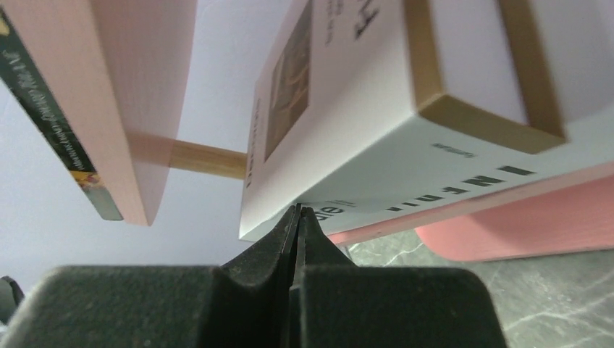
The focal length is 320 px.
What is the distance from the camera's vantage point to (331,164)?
113 mm

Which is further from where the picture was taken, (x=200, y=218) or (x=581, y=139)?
(x=200, y=218)

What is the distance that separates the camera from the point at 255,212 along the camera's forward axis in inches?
8.08

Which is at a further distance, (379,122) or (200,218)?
(200,218)

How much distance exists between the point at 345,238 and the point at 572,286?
0.677 ft

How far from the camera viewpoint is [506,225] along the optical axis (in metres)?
0.310

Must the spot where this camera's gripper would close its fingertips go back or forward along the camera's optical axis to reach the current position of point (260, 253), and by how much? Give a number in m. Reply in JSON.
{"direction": "back", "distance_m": 0.061}

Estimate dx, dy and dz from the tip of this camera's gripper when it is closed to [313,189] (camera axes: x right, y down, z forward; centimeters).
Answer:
(0.6, -1.2, -1.7)

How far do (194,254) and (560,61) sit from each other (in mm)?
695

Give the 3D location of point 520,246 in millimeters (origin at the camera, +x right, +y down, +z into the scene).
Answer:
(196, 69, 293)

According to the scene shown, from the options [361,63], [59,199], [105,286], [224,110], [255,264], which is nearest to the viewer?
[105,286]

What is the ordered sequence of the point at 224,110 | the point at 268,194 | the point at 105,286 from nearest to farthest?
the point at 105,286, the point at 268,194, the point at 224,110

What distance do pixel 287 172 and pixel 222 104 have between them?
0.389 metres

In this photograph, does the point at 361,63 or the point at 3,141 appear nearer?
the point at 361,63

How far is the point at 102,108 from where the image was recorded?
0.288 feet

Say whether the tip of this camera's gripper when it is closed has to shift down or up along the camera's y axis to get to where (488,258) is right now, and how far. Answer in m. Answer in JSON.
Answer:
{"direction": "down", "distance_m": 0.070}

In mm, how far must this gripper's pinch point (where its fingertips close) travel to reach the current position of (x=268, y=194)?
42

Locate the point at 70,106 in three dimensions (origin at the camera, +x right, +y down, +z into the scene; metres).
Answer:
(-0.068, -0.018, 0.087)

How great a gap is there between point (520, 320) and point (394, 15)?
0.342m

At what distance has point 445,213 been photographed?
175mm

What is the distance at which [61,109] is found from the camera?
8.9 cm

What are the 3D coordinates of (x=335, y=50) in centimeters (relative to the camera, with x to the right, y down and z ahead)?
(0.9, -4.9, 12.6)

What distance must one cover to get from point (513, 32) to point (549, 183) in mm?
68

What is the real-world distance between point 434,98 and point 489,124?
21 mm

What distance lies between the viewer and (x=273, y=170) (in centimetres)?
18.2

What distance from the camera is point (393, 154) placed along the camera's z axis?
0.099m

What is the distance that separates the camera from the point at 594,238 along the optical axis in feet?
0.796
